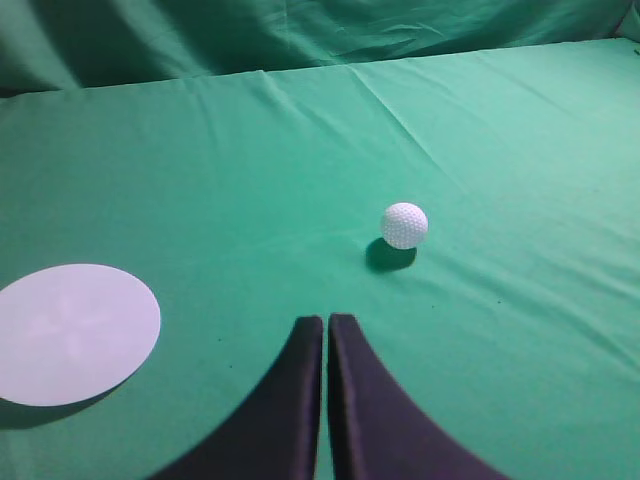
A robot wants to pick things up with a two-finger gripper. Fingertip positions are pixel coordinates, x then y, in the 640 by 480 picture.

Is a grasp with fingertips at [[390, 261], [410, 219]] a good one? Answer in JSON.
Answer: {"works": true}

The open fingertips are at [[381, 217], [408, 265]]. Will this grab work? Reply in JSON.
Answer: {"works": true}

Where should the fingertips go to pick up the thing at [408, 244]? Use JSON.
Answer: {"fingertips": [[366, 232], [436, 246]]}

